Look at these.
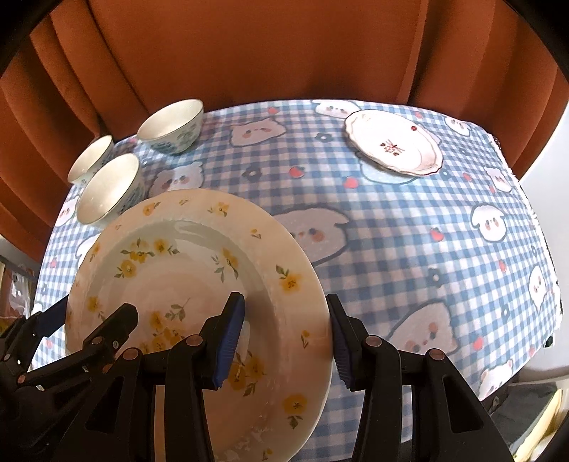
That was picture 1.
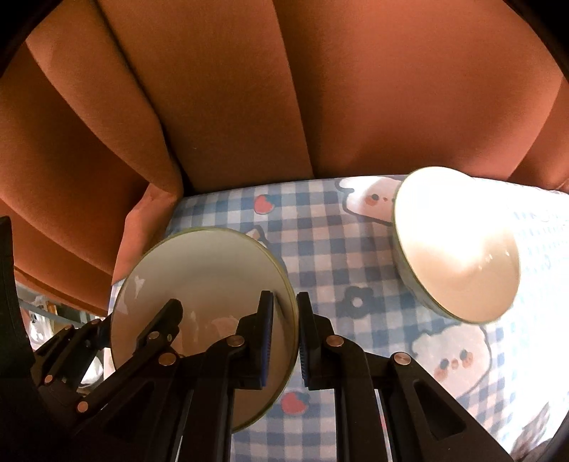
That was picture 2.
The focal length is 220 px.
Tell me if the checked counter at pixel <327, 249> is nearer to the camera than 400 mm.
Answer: yes
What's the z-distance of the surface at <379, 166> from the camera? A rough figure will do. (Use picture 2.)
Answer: 220 mm
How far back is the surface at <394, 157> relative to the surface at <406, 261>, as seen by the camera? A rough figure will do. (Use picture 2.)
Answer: 93 mm
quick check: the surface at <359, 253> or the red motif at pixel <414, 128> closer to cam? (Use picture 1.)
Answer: the surface at <359, 253>
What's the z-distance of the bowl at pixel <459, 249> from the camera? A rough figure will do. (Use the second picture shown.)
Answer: 151 mm
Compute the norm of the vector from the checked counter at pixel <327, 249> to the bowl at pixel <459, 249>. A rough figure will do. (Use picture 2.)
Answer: 128 mm
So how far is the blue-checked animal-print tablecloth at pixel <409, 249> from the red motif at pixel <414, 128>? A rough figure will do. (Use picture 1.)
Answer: 250 mm
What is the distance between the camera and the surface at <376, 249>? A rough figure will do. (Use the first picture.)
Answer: 243 mm
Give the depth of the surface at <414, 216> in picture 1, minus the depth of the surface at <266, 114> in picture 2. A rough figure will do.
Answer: 115 mm
